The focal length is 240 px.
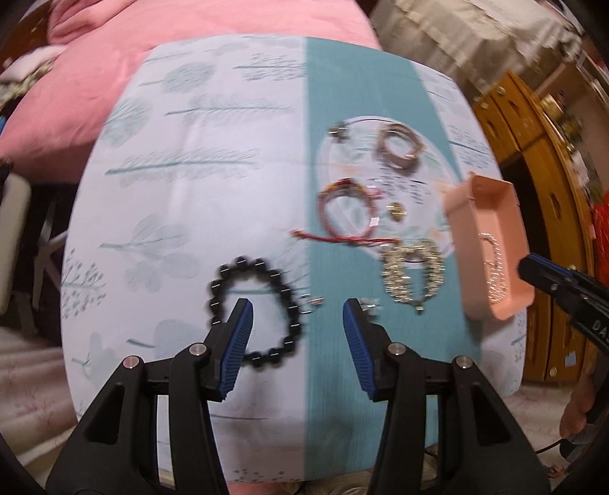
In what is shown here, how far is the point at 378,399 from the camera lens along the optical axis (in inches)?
2.54

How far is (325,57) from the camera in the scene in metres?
0.298

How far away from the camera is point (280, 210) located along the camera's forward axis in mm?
218

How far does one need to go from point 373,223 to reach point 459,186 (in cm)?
12.5

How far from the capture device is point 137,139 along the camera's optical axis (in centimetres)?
21.0

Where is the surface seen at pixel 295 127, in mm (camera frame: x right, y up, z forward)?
(-10, 136, 246)

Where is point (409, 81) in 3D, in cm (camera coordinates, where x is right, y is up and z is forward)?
(19.5, 29.9, 32.2)

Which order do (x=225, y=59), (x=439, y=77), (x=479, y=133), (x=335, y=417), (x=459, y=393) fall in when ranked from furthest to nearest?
(x=439, y=77), (x=479, y=133), (x=225, y=59), (x=335, y=417), (x=459, y=393)

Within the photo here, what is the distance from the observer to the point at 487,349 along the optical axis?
0.730 feet

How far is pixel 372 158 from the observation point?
0.253 metres

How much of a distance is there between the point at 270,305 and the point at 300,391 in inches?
3.28

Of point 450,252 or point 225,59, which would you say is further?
point 225,59

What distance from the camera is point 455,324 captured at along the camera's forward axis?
0.728 ft

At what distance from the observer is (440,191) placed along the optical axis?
0.262 m

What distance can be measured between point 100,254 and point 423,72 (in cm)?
61.6

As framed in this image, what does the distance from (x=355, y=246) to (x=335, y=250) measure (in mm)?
21

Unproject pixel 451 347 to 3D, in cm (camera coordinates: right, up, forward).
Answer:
(16.7, -11.4, 21.5)

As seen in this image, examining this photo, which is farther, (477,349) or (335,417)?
(477,349)

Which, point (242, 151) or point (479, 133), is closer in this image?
point (242, 151)

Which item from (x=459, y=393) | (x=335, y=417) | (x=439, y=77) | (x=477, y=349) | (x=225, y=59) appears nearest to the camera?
(x=459, y=393)

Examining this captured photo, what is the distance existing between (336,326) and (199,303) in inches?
4.77

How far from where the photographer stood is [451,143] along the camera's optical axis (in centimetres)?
29.5

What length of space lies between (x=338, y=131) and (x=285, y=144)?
0.066m
